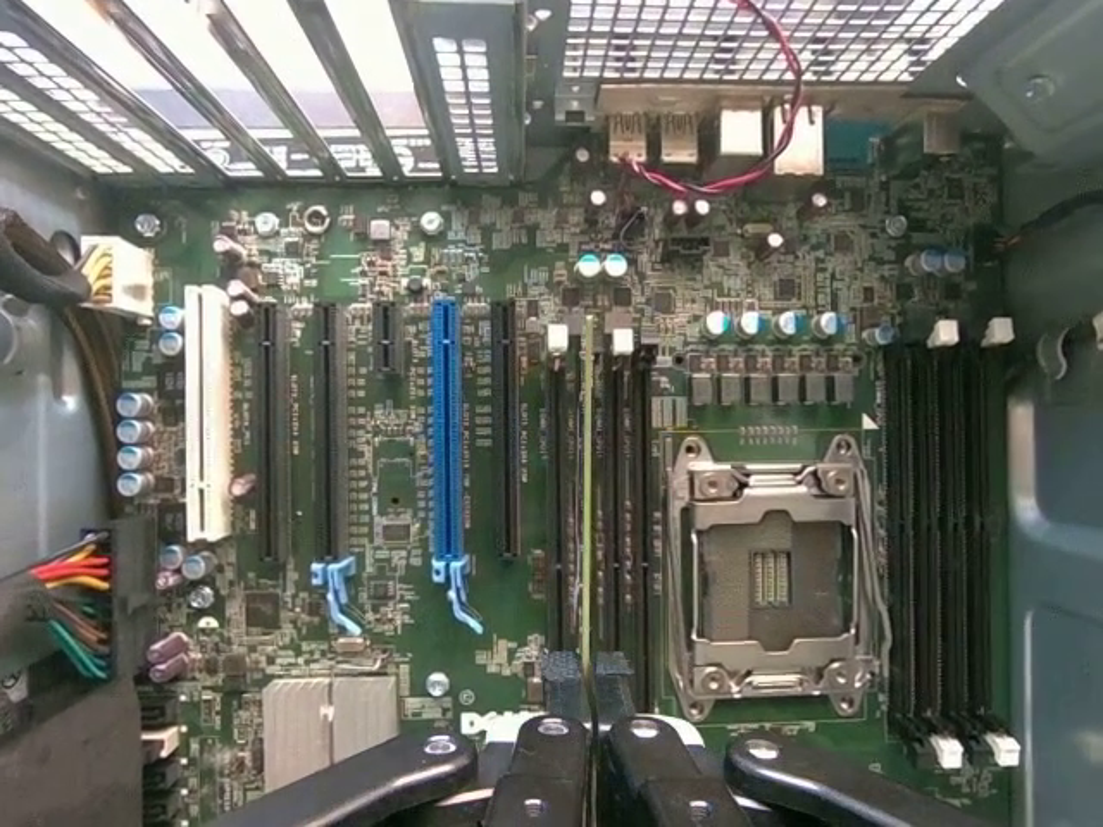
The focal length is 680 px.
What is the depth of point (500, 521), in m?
0.239
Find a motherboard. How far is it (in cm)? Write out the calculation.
Location: (454, 435)
Endpoints: (125, 493), (991, 479)
Size in pixels = √((991 − 125)² + (493 − 479)²) = 866 px
Real size ≈ 30.9 cm
Distance = focal length × real size ÷ size in pixels = 680 × 30.9 ÷ 866 = 24.3 cm
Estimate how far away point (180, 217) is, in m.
0.240
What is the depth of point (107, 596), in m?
0.217
